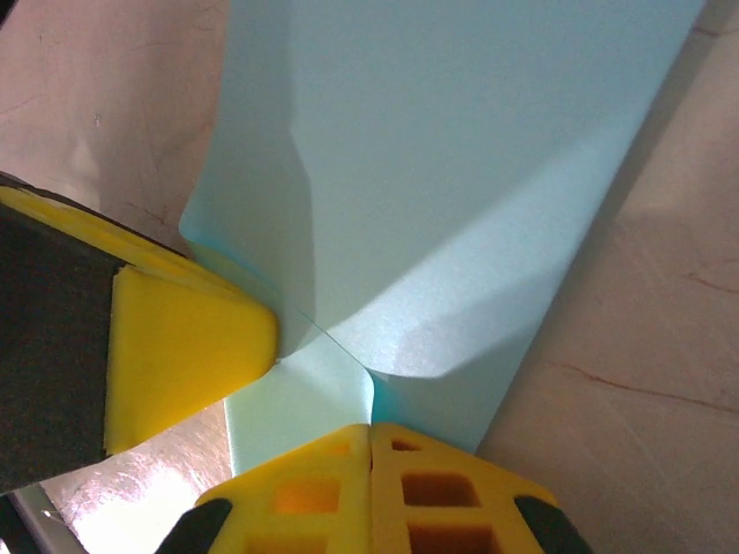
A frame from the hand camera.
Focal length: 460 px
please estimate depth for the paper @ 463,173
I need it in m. 0.08 meters
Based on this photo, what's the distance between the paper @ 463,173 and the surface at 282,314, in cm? 6 centimeters
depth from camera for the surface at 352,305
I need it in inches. 4 inches
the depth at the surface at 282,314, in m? 0.11 meters
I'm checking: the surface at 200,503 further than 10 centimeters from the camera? no
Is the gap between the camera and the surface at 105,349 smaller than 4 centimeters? no
